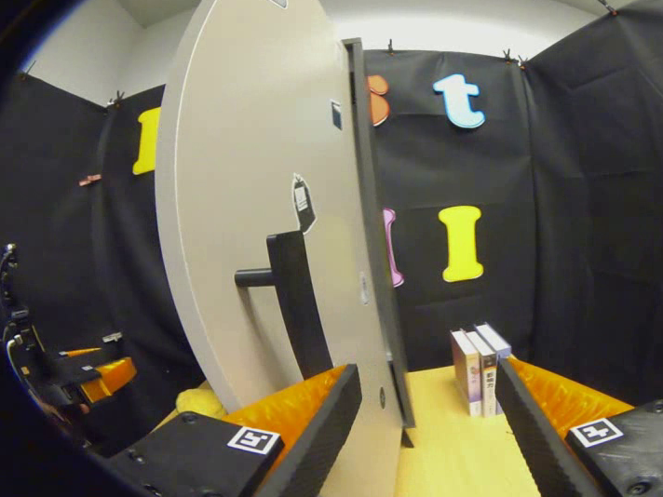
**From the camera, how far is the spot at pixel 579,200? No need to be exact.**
The spot at pixel 579,200 sits about 0.74 meters away.

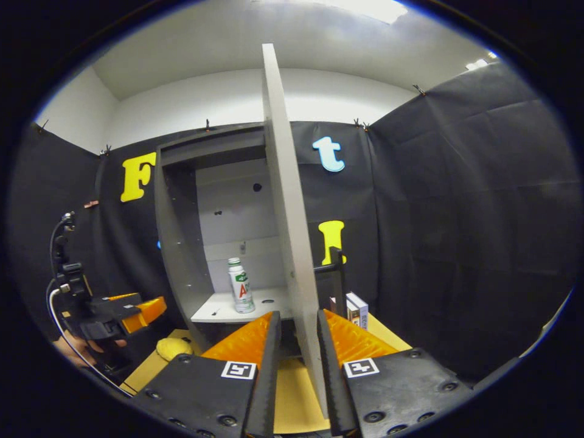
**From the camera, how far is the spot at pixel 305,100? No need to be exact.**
The spot at pixel 305,100 sits about 1.23 meters away.

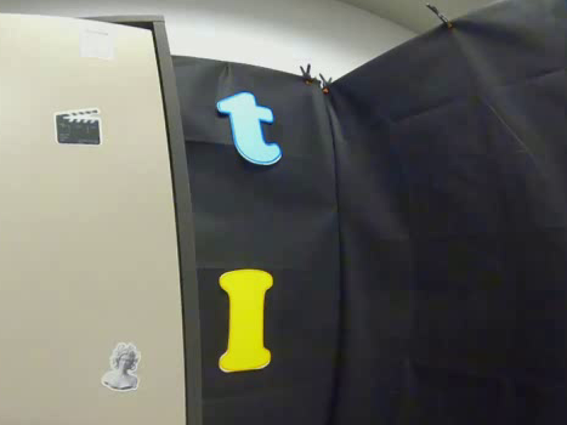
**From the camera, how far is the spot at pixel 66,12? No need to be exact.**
The spot at pixel 66,12 sits about 0.98 meters away.

